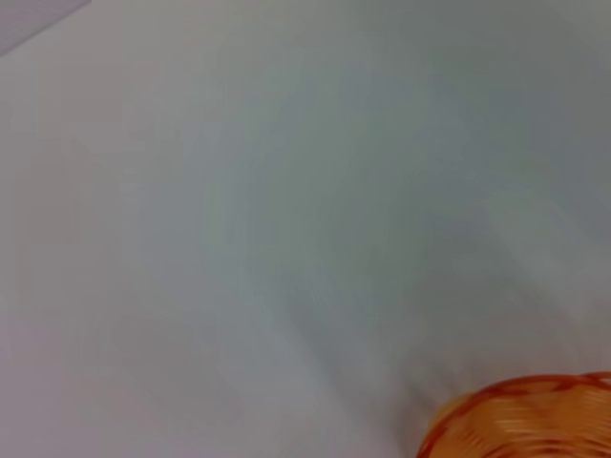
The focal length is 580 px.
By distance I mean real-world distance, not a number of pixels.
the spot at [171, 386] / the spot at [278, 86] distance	148 millimeters
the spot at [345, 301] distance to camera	257 millimeters
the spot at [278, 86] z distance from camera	283 millimeters
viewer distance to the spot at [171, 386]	246 millimeters
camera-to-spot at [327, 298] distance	257 millimeters
